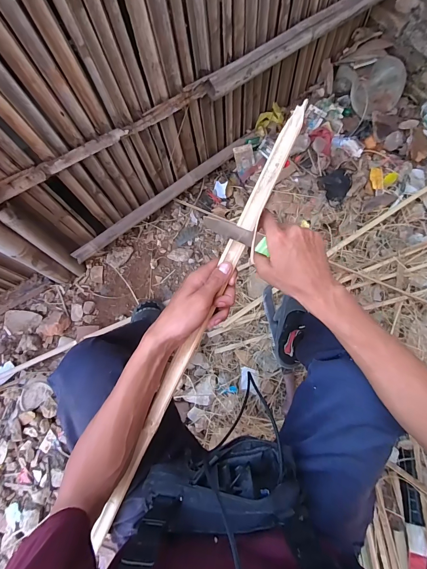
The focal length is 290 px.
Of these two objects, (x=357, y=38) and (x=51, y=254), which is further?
(x=357, y=38)

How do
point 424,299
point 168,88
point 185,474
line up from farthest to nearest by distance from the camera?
point 424,299, point 168,88, point 185,474

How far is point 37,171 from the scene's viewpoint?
761 mm

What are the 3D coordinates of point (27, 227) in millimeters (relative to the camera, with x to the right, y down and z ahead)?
(-541, -166, 845)

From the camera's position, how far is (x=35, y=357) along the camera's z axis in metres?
1.068

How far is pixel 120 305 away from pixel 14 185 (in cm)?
51.0

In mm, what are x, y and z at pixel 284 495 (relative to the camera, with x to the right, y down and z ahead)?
(95, 282, 388)

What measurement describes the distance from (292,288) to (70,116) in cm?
69.3

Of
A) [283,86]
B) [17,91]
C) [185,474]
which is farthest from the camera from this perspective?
[283,86]

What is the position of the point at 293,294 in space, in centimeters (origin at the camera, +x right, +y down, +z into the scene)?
(10.9, 1.3, 39.8)

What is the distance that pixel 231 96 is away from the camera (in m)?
0.988

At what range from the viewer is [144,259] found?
1.134 meters

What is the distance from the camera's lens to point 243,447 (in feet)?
1.554

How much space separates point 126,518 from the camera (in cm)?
48.0

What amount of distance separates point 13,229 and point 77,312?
369 millimetres

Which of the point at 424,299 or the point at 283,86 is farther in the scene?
the point at 283,86

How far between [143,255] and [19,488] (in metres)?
0.887

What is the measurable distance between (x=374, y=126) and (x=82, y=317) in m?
1.331

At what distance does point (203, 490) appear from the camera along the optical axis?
0.421 m

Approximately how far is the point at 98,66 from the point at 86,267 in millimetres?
678

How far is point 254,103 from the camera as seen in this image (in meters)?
1.076

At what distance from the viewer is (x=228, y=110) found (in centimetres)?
102.7
